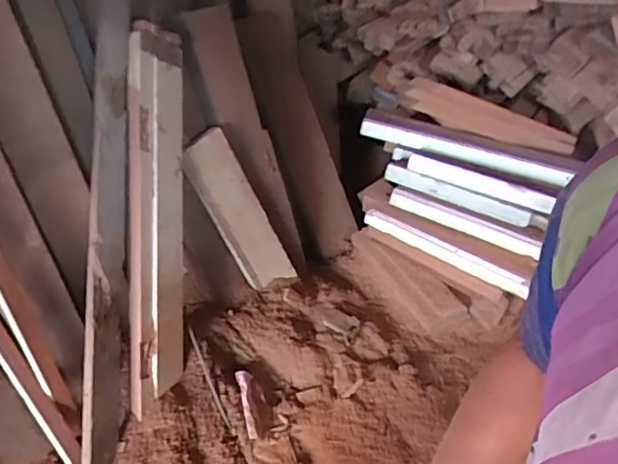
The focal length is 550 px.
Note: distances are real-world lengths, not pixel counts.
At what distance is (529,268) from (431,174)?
37.5 centimetres

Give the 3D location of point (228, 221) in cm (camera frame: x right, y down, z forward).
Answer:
(-21.4, -2.7, 144.8)

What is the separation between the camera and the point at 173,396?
4.019 ft

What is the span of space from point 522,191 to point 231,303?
0.875 metres

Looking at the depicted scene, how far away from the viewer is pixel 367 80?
2.026m

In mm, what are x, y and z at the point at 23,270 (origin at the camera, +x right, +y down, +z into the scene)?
(-550, 74, 1053)

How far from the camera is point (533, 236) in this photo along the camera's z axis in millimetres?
1491

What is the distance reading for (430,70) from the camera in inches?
67.37

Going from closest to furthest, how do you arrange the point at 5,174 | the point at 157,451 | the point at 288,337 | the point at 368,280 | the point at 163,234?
the point at 5,174 < the point at 157,451 < the point at 163,234 < the point at 288,337 < the point at 368,280

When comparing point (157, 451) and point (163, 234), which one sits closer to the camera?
point (157, 451)

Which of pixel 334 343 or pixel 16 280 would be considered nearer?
pixel 16 280

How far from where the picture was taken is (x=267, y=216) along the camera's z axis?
1.520 m

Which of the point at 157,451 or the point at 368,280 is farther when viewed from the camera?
the point at 368,280

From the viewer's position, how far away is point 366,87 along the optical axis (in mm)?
2066

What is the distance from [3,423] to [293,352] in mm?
663

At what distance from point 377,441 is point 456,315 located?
428 mm

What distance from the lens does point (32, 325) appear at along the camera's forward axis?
3.559 feet

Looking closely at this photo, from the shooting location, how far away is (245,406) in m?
1.277

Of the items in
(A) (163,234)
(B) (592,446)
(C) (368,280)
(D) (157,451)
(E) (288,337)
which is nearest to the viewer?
(B) (592,446)

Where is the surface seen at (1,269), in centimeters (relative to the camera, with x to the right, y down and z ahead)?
(-57.3, 7.0, 101.7)

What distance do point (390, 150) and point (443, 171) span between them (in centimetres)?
18.4

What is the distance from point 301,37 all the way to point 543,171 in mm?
852

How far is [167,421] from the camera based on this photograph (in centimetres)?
118.4
